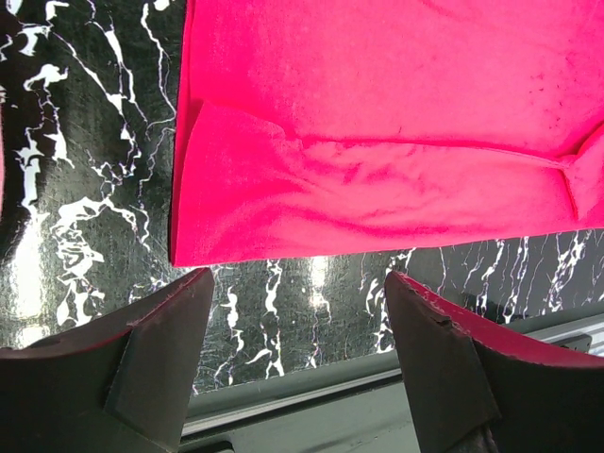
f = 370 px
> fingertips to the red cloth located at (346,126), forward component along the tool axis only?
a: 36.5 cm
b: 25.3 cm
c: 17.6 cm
c
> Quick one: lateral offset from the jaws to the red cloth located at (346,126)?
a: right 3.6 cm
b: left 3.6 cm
a
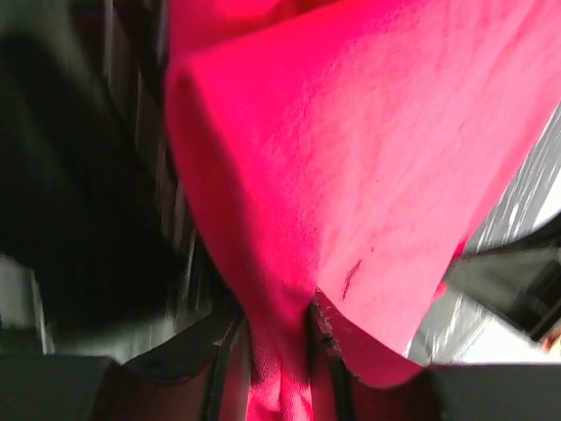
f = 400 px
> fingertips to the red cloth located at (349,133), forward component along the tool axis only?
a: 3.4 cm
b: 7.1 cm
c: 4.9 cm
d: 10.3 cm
a
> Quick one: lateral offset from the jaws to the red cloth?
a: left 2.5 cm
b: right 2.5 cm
b
